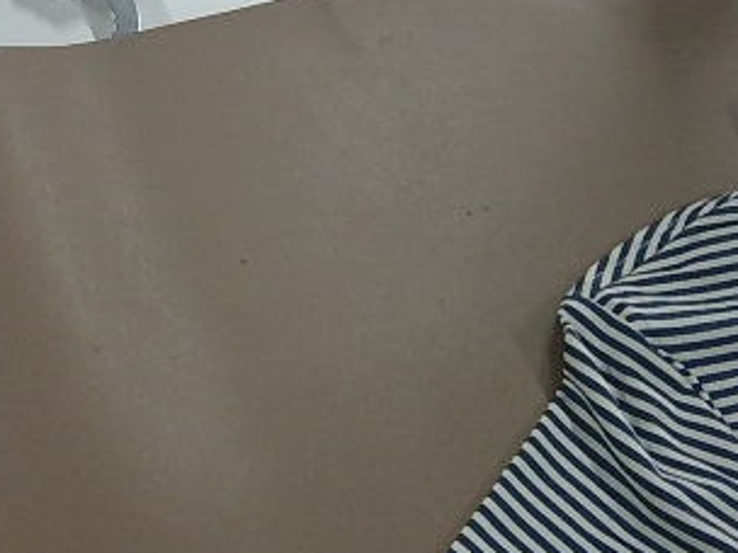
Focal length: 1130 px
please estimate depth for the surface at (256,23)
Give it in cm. About 46.6 centimetres
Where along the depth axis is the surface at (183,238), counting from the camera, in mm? About 411 millimetres
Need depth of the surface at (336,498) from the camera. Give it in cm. About 37.1 centimetres
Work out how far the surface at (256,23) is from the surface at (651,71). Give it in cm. About 17.1 centimetres
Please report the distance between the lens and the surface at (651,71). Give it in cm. About 48.5 centimetres
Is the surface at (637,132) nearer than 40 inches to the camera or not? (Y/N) Y
